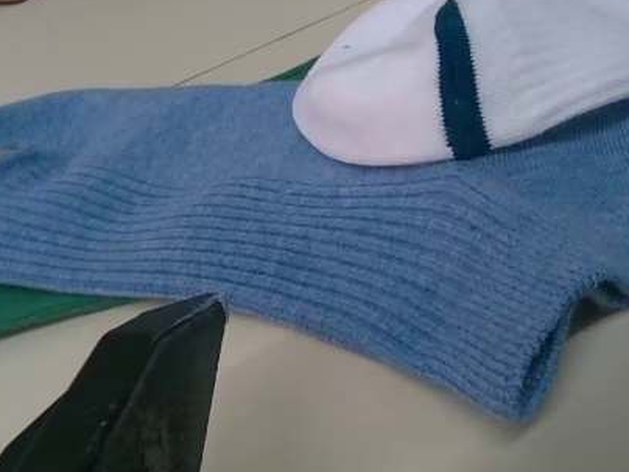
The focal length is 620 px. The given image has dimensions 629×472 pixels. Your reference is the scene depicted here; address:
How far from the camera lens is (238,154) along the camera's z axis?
159 mm

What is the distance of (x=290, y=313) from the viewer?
4.73 inches

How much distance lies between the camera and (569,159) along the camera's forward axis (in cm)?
12.4

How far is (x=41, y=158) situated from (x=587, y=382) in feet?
0.49

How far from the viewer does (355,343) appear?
111 mm

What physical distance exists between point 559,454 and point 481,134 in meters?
0.06

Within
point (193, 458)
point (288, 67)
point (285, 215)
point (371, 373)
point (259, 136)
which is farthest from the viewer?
point (288, 67)

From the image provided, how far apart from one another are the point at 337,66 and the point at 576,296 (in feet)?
0.27

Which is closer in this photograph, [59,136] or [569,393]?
[569,393]

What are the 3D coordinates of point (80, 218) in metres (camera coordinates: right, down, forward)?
(-0.056, -0.004, 0.156)

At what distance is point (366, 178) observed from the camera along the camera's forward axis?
13.5cm

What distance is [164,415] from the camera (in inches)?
2.95

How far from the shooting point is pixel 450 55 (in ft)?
0.42

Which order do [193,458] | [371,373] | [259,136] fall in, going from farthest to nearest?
[259,136]
[371,373]
[193,458]

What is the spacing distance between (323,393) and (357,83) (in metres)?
0.07

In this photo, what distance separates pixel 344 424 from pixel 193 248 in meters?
0.05

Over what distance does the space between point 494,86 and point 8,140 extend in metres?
0.14

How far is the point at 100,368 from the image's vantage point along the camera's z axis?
0.07m

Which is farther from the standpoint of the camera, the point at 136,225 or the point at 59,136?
the point at 59,136

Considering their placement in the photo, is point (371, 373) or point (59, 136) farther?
point (59, 136)

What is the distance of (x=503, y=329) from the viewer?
0.305 feet

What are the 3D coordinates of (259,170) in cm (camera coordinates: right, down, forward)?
(-1.3, -1.6, 15.0)

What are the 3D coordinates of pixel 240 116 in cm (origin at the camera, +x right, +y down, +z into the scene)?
(-2.0, -3.3, 17.2)
